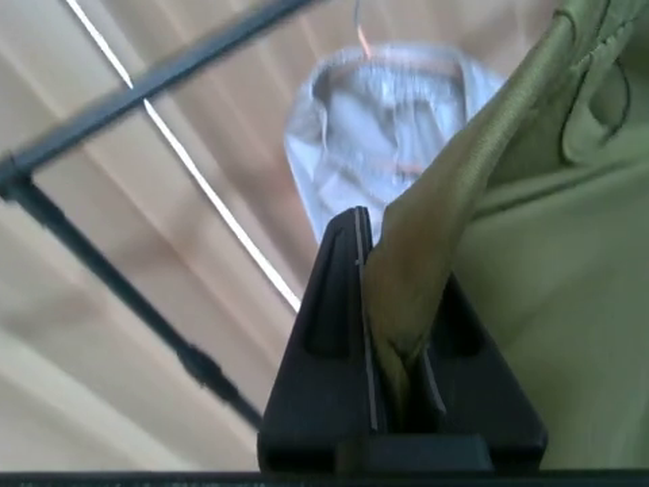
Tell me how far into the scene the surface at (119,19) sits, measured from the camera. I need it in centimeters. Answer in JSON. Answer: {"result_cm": 52.2}
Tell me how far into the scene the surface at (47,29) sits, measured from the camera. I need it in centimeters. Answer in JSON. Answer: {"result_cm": 49.8}
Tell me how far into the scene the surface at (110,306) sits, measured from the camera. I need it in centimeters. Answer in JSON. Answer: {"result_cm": 68.3}
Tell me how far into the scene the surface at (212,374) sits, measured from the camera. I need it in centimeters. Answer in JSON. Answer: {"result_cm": 52.8}
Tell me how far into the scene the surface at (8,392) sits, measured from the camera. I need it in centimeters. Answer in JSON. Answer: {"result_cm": 70.7}
